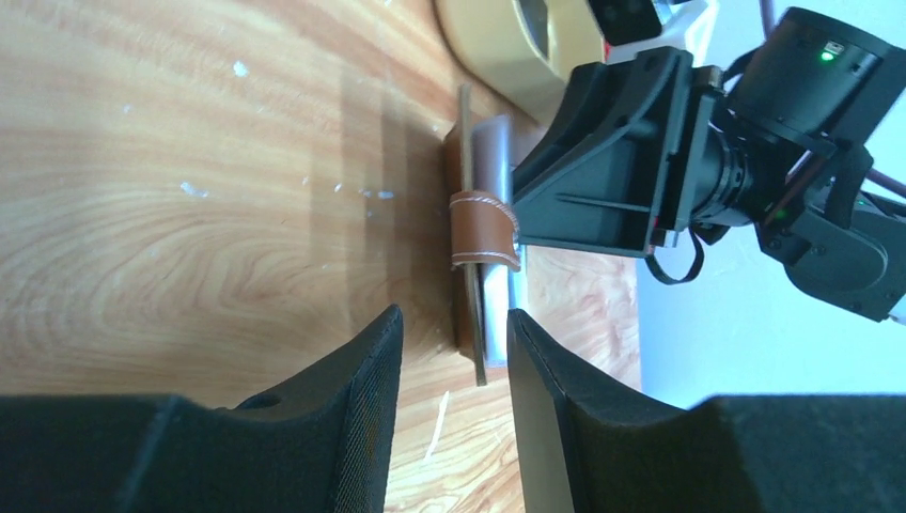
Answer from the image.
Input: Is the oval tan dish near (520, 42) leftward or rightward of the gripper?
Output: right
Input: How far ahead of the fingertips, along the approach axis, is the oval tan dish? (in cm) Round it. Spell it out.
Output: fourteen centimetres
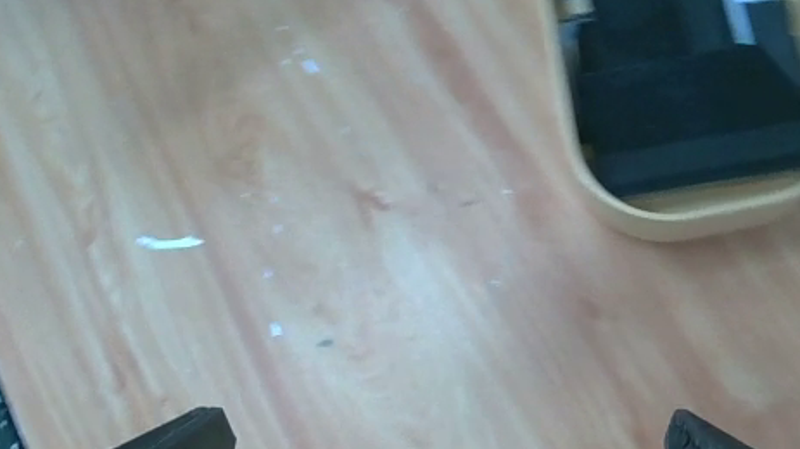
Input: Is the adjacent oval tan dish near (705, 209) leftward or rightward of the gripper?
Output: right
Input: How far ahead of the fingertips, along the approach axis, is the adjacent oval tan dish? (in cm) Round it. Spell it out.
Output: twelve centimetres
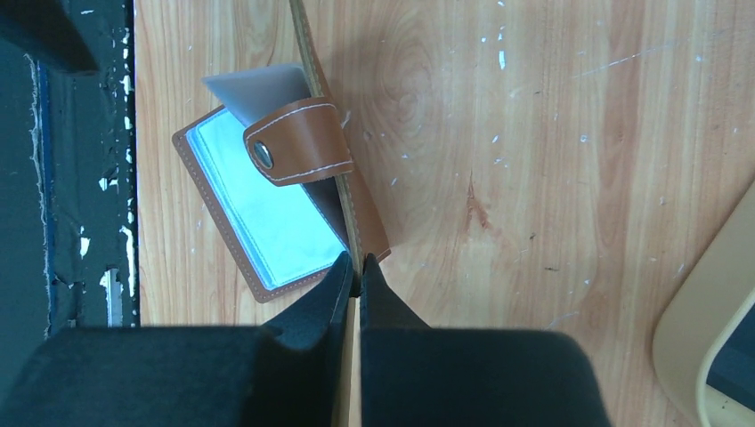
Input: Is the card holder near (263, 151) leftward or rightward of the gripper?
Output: left
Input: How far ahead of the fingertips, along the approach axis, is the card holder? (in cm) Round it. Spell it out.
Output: one centimetre
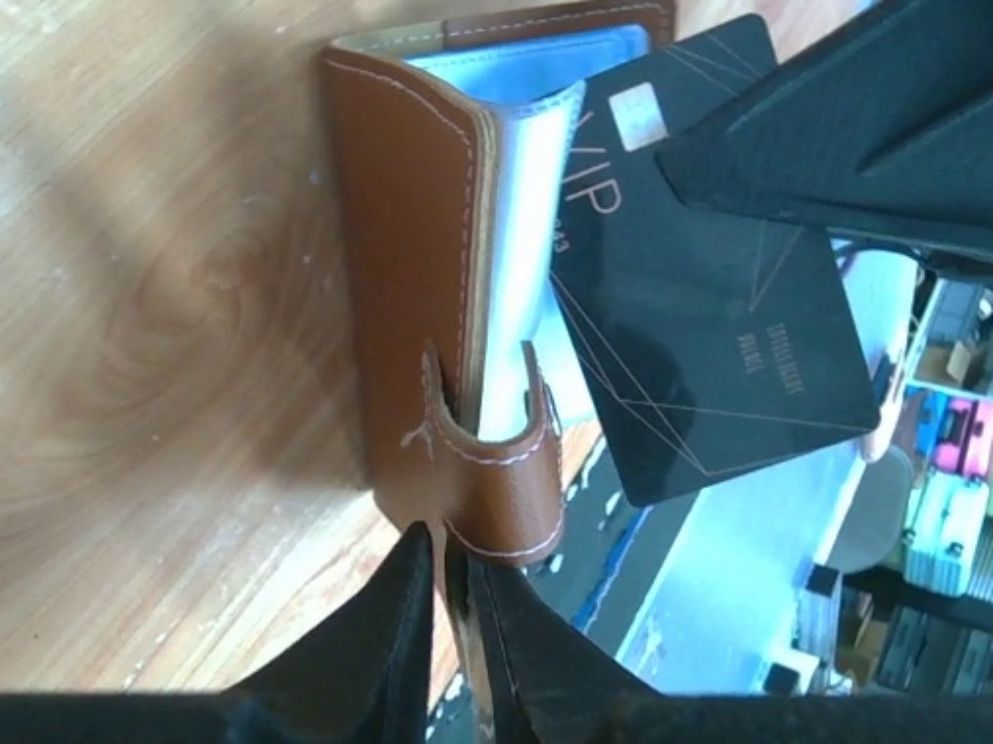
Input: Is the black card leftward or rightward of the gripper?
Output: right
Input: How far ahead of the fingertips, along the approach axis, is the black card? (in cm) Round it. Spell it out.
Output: five centimetres
